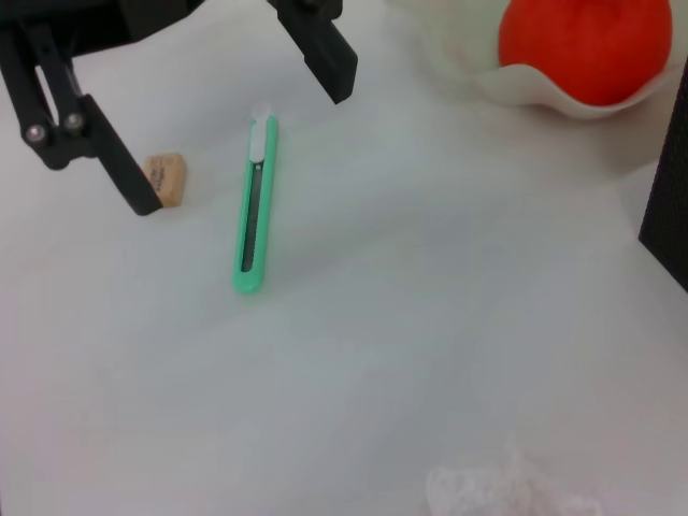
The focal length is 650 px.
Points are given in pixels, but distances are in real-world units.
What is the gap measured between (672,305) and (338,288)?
149 mm

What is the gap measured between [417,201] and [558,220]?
7.1 centimetres

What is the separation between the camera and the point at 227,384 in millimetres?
304

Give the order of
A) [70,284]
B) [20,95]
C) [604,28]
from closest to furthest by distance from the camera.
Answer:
1. [20,95]
2. [604,28]
3. [70,284]

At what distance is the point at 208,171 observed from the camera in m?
0.386

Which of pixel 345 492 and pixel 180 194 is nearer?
pixel 345 492

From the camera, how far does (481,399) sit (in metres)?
0.275

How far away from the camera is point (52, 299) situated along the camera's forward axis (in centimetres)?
35.5

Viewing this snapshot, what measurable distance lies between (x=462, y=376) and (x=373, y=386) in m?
0.039

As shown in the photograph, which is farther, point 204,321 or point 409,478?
point 204,321

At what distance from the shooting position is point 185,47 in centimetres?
45.9

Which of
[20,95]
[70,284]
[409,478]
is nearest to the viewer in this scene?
[20,95]

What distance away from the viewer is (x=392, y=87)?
1.291 ft

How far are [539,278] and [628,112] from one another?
0.375 feet

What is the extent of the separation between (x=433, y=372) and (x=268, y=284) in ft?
0.322

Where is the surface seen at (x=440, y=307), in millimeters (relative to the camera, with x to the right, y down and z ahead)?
(41, 23, 303)

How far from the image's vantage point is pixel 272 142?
1.240 feet

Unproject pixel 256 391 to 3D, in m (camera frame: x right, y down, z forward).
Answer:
(-0.044, 0.061, 0.298)

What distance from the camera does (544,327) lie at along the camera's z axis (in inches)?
11.32

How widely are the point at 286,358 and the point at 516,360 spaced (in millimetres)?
104

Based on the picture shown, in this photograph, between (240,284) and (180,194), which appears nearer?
(240,284)

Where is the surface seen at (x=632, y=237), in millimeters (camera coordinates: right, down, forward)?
(130, -10, 304)

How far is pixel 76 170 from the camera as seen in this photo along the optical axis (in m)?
0.410
